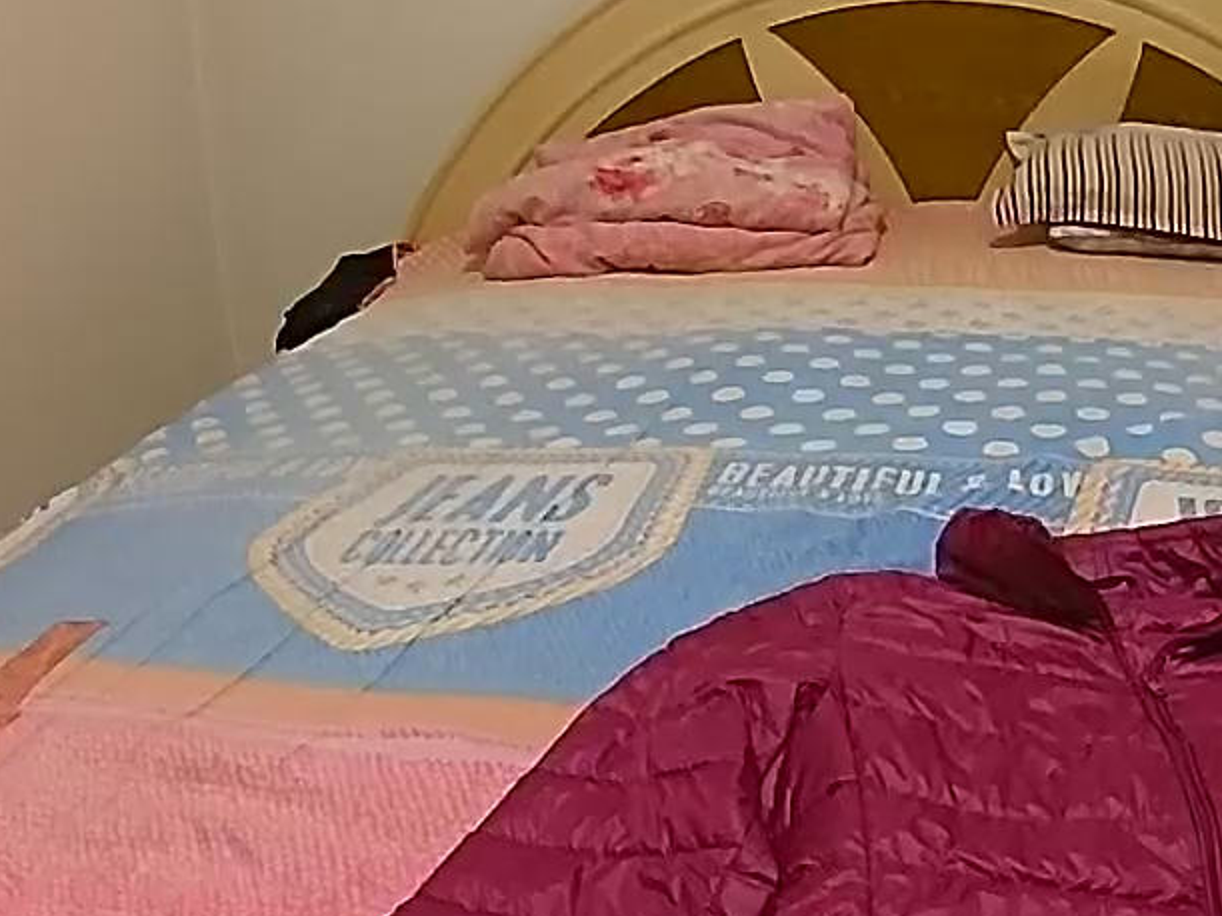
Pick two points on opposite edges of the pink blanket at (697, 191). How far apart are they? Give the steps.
Real span ≈ 56.0 cm
Edges: (477, 209), (862, 178)
Span in pixels = √((862 - 477)² + (209 - 178)²) = 386 px
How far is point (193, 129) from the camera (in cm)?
211.0
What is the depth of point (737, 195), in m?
1.605
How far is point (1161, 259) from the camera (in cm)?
163.0
